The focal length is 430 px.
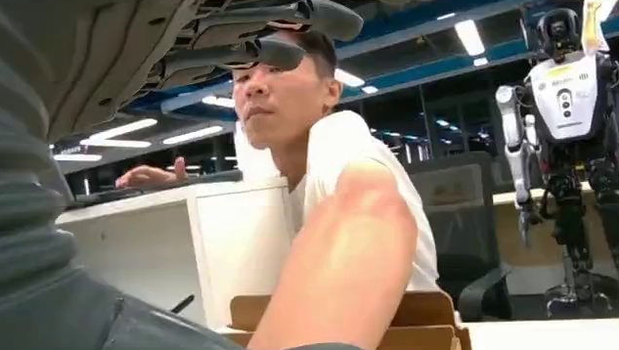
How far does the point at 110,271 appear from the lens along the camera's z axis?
84.6 cm

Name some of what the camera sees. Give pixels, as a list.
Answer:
- forearm (348,264)

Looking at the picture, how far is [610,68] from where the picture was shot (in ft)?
5.754

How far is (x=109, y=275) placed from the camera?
847mm

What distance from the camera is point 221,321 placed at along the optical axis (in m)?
0.525

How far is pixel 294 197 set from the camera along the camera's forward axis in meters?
0.681

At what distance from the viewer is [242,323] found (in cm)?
35.9

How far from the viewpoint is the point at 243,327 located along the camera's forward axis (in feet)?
1.177
